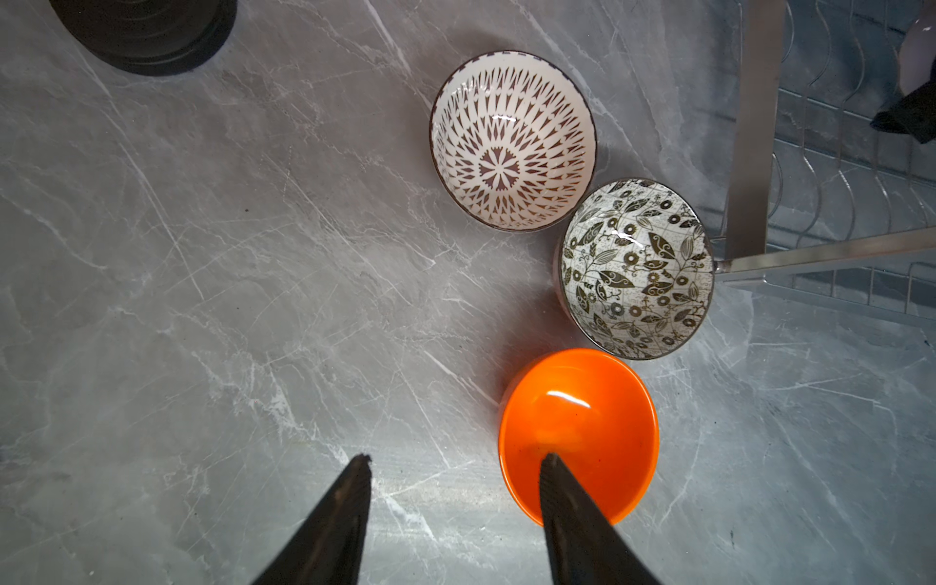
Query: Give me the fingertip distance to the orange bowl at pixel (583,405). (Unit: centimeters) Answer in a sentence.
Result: The orange bowl at pixel (583,405) is located 18.2 cm from the end effector's fingertips.
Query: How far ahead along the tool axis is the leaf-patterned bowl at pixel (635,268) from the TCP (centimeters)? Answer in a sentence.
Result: To be level with the leaf-patterned bowl at pixel (635,268), the gripper must still advance 18.5 cm.
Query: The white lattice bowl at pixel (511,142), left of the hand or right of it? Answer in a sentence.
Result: To line up with the white lattice bowl at pixel (511,142), the gripper must shift right.
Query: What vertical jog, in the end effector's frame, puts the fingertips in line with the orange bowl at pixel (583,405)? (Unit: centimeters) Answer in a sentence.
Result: The TCP, moving up or down in the gripper's frame to center on the orange bowl at pixel (583,405), needs to go 9.8 cm down.
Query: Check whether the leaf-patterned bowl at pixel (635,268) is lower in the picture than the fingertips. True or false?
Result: False.
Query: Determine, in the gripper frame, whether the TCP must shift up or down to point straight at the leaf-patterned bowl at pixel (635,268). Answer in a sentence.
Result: In the gripper frame, pointing straight at the leaf-patterned bowl at pixel (635,268) requires the gripper to move down.
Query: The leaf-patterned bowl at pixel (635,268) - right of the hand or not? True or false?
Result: true
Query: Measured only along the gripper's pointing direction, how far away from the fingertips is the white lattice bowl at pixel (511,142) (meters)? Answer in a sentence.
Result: The approach-axis offset between the TCP and the white lattice bowl at pixel (511,142) is 0.216 m.
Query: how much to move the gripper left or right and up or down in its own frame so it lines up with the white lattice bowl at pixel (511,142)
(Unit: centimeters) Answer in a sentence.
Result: In the gripper's own frame, pointing the fingers straight at the white lattice bowl at pixel (511,142) calls for a shift of 4.2 cm right and 6.7 cm up.
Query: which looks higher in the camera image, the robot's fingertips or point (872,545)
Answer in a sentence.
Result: The robot's fingertips are higher in the camera image.
